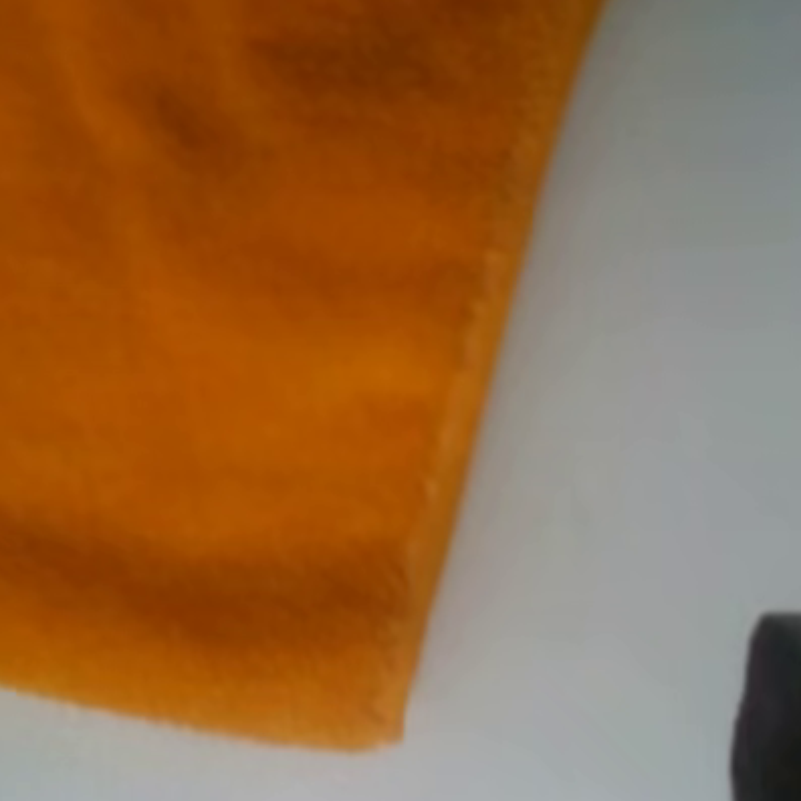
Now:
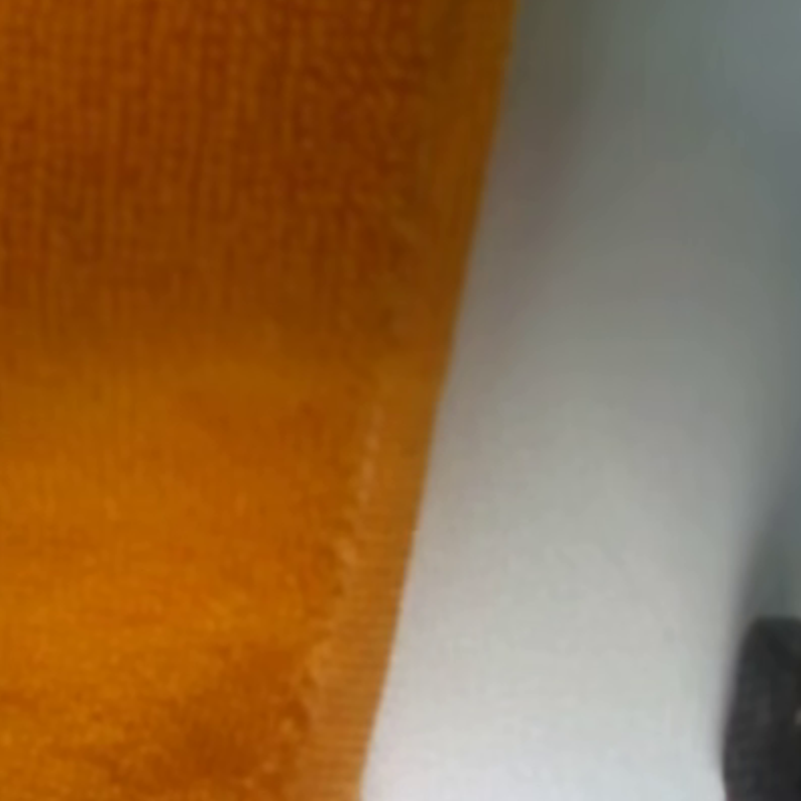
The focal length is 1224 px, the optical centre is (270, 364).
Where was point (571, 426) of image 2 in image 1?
[573, 396]
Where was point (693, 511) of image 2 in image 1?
[634, 451]
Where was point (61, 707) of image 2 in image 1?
[279, 520]
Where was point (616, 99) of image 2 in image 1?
[609, 229]
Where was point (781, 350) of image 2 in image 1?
[687, 367]
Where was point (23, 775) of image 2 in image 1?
[253, 556]
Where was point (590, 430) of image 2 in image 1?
[582, 400]
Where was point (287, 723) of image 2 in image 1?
[401, 545]
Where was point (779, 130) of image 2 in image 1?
[691, 253]
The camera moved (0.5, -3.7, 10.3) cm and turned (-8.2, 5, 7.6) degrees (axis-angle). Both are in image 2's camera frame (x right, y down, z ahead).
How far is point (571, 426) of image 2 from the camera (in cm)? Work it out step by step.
Same point in image 1: (573, 396)
Lens distortion: small
With the camera's turn undone = (573, 396) rotated by (8.2, -5, -7.6) degrees = (454, 188)
Disparity in y = 188 - 426 = -238 px
Pixels from centre = 188 - 364 = -176 px
Depth = (focal length * move down - pixels from centre * move ahead) / disparity = (1224 * (-3.7) - (-176) * 10.3) / (-238) = (-4528.8 - (-1812.8)) / (-238) = -2716 / (-238) = 11.4 cm
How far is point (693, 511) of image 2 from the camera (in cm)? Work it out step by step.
Same point in image 1: (634, 451)
Lens distortion: small
With the camera's turn undone = (634, 451) rotated by (8.2, -5, -7.6) degrees = (518, 235)
Disparity in y = 235 - 511 = -276 px
Pixels from centre = 235 - 364 = -129 px
Depth = (focal length * move down - pixels from centre * move ahead) / disparity = (1224 * (-3.7) - (-129) * 10.3) / (-276) = (-4528.8 - (-1328.7)) / (-276) = -3200.1 / (-276) = 11.6 cm
